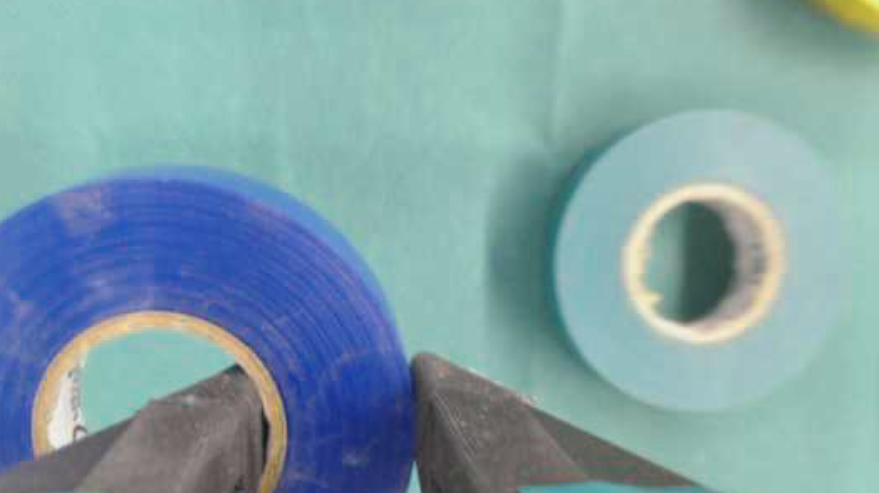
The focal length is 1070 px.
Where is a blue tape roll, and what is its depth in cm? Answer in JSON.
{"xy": [735, 161], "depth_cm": 25.0}
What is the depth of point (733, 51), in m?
0.263
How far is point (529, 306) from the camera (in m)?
0.270
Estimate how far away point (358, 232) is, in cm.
26.5
